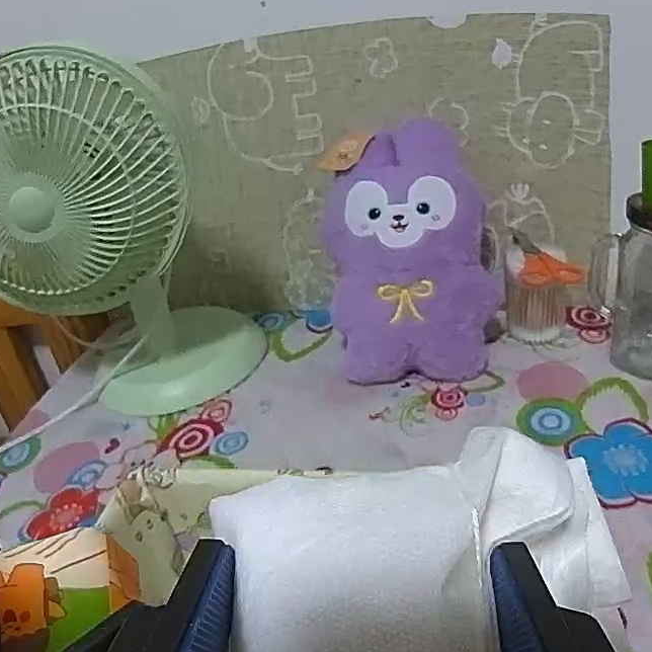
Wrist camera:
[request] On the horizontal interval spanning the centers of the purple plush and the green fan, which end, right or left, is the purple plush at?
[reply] right
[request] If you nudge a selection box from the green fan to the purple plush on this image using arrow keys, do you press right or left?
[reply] right
